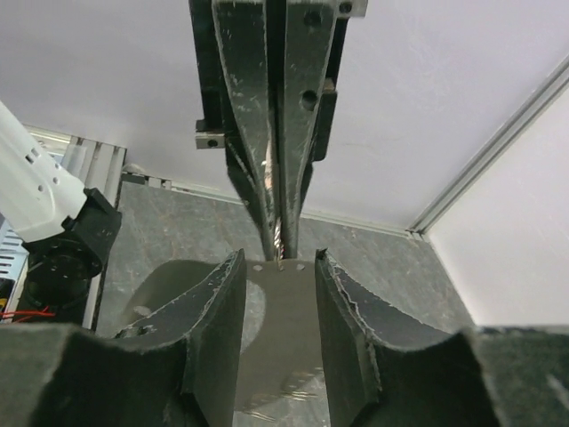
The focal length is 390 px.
Depth check: is the spot at pixel <385, 81> in front of the spot at pixel <264, 124> from the camera's point of view? (yes/no) -> No
distance camera the spot at pixel <376, 79>
Report lengths in centimeters. Answer in a sentence. -> The z-distance from the camera to the spot at pixel <376, 79> is 68.2 cm.
Please give distance of the spot at pixel <521, 362> from the spot at pixel <385, 81>. Report lengths in centimeters. Answer in a sentence. -> The straight-line distance between the spot at pixel <521, 362> and the spot at pixel <385, 81> is 71.9 cm.
Work out how far the spot at pixel <360, 211> is from the spot at pixel <376, 79>. Report lengths in centimeters. Answer in a sentence. -> The spot at pixel <360, 211> and the spot at pixel <376, 79> sit about 33.7 cm from each other.
I want to know how far the spot at pixel <409, 310> is from the camera. Report lengths in centimeters. Answer in a sentence. -> The distance between the camera and the spot at pixel <409, 310> comes out to 72.5 cm.
How far away from the viewer does the spot at pixel <360, 211> sit in centimeters? Answer in a sentence. -> The scene depth at the spot at pixel <360, 211> is 92.5 cm.
What distance is the spot at pixel <496, 101> from the camera at in centimeters? Answer in a sentence. -> The spot at pixel <496, 101> appears at a camera distance of 75.7 cm.
Find the distance between the spot at pixel <521, 362> and the camera. Report lengths in centimeters. Answer in a sentence. -> The z-distance from the camera to the spot at pixel <521, 362> is 3.2 cm.
